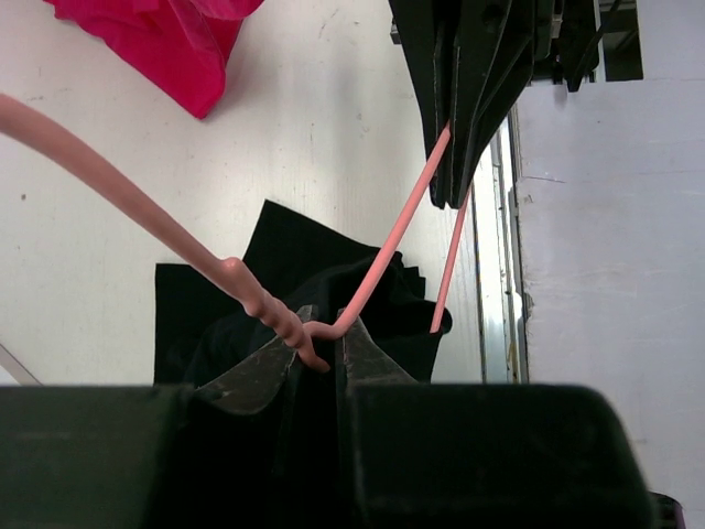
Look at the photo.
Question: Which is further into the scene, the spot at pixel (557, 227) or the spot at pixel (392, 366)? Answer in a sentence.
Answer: Between the spot at pixel (557, 227) and the spot at pixel (392, 366), the object deeper in the scene is the spot at pixel (557, 227).

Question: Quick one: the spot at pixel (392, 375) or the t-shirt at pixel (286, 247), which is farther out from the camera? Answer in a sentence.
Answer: Of the t-shirt at pixel (286, 247) and the spot at pixel (392, 375), the one with the larger depth is the t-shirt at pixel (286, 247).

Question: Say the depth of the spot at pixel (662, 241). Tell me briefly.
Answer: The depth of the spot at pixel (662, 241) is 39.9 cm.

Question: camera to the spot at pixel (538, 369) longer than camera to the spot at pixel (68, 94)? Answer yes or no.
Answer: no

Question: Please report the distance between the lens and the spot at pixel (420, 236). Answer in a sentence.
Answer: The z-distance from the camera to the spot at pixel (420, 236) is 42.4 cm.

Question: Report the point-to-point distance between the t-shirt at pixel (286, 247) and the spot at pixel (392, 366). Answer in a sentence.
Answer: The segment joining the t-shirt at pixel (286, 247) and the spot at pixel (392, 366) has a length of 35.1 cm.

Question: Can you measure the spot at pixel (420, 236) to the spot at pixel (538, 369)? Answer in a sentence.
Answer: As the crow flies, the spot at pixel (420, 236) to the spot at pixel (538, 369) is 16.7 cm.

